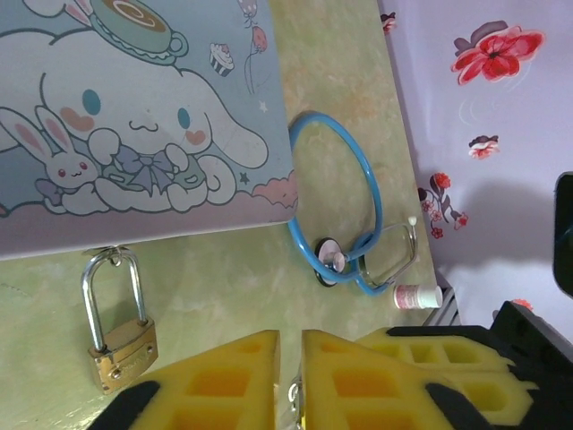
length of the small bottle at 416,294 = 56 millimetres
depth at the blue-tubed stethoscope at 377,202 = 421 millimetres
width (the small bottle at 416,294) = 28 millimetres
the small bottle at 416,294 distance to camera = 421 millimetres
